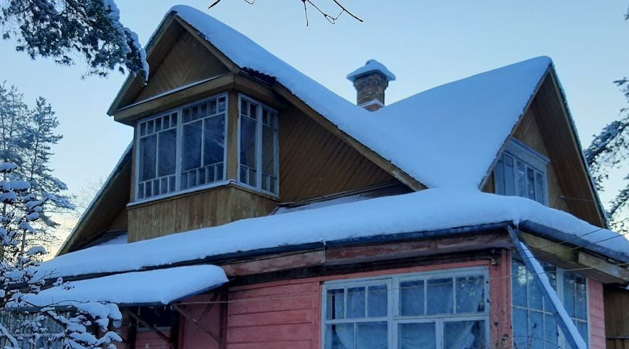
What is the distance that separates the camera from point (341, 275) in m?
8.83

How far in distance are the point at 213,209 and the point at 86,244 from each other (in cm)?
441

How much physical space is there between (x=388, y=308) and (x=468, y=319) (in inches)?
39.8

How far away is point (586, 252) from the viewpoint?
869cm

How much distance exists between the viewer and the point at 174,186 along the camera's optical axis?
11879mm

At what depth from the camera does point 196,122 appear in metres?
11.8

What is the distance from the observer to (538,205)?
25.0 ft

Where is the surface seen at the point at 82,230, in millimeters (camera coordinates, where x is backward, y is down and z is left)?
(-13919, 1065, 4415)

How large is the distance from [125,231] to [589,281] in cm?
849

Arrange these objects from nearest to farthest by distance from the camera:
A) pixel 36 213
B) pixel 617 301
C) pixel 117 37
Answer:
pixel 36 213
pixel 117 37
pixel 617 301

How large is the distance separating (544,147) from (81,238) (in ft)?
28.6

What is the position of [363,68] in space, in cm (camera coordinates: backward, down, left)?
(-1557, -224, -104)

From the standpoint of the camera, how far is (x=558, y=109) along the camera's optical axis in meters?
12.1

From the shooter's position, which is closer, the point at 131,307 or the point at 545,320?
the point at 545,320

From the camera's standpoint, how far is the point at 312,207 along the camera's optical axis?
10.8 m

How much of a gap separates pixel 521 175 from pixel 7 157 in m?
24.8

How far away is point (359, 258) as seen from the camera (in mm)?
8244

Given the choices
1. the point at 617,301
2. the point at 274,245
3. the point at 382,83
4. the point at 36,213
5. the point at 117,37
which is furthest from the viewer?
the point at 382,83

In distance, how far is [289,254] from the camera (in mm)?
8807

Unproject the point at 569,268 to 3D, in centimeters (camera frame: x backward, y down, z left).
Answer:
(-904, 116, -314)

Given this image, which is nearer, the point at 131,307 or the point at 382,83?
the point at 131,307

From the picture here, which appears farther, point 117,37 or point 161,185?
point 161,185

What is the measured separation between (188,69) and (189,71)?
0.06m
